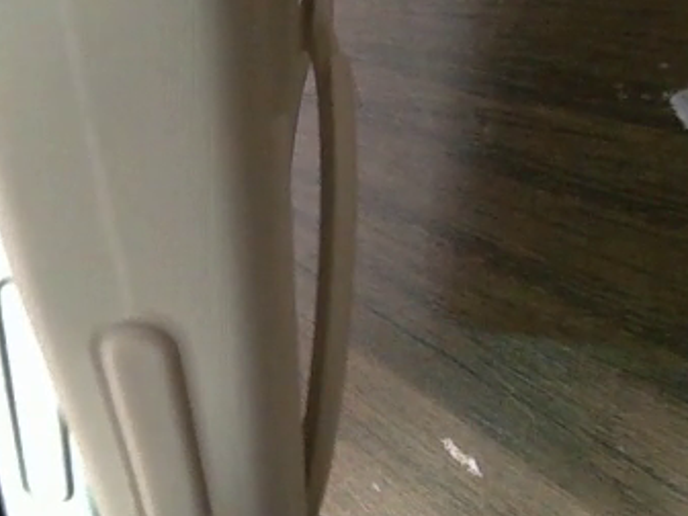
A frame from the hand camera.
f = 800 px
the surface at (625,35) z-depth: 8.4 cm
the surface at (678,254) z-depth: 8.8 cm
the surface at (652,240) observed depth: 9.0 cm
the surface at (351,471) to the surface at (648,396) dist: 9.4 cm
nearest pick (the surface at (422,52), the surface at (351,471)): the surface at (422,52)
lens-to-surface at (519,318) distance: 11.3 cm
sensor-to-surface at (648,396) distance: 9.8 cm
direct distance the surface at (652,240)–the surface at (678,254): 0.3 cm
